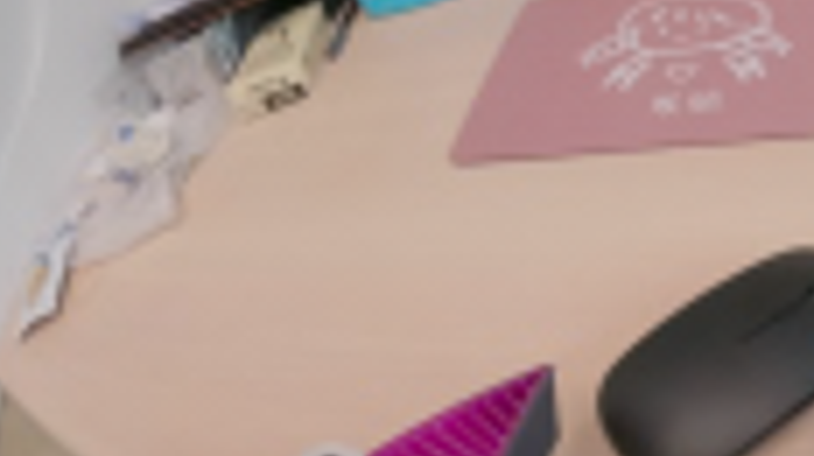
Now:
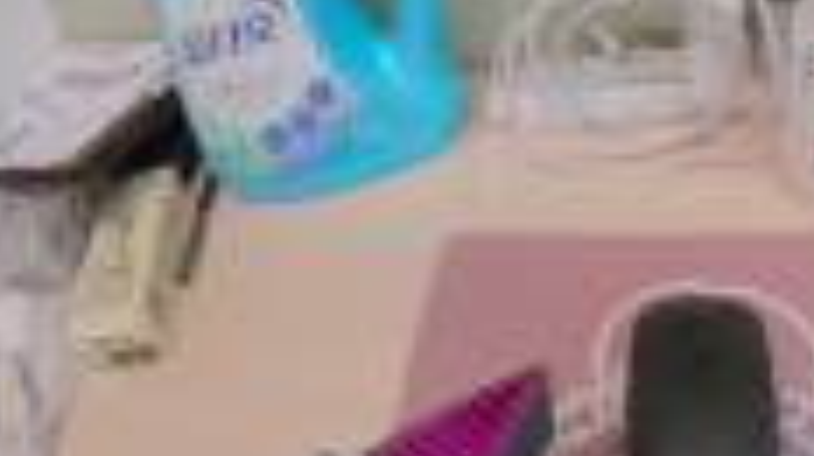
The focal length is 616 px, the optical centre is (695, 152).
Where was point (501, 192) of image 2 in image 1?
out of view
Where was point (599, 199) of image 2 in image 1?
out of view
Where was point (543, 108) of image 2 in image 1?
out of view
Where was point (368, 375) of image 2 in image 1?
[473, 59]
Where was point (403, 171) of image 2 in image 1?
out of view
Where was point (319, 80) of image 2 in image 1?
out of view
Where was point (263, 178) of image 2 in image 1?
out of view
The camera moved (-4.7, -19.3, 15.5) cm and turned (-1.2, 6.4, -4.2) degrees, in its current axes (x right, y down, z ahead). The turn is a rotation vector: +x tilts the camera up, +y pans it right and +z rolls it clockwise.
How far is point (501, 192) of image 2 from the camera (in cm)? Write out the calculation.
Match in image 1: out of view, so can't triangulate
Depth by eye ≈ 33.6 cm
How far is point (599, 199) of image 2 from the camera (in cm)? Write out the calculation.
Match in image 1: out of view, so can't triangulate
Depth by eye ≈ 33.5 cm
